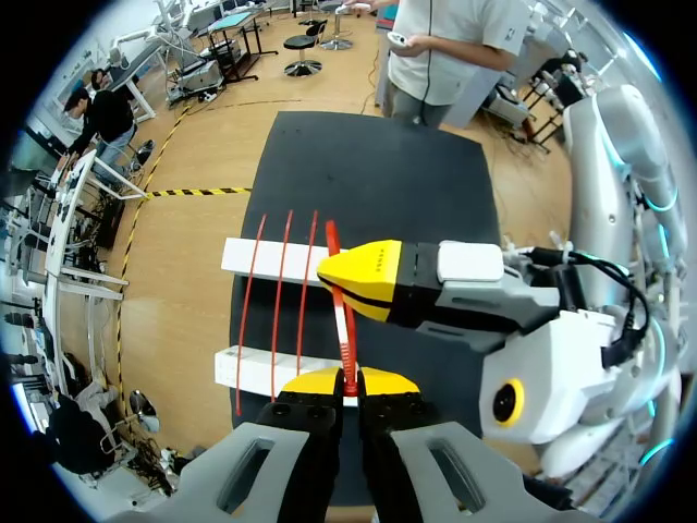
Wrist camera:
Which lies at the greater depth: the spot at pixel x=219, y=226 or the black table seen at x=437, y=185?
spot at pixel x=219, y=226
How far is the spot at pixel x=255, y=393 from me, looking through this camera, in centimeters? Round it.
45
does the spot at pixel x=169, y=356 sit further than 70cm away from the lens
yep
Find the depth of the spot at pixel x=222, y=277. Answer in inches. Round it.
48
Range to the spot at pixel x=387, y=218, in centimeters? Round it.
55
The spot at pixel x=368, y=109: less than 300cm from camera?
yep
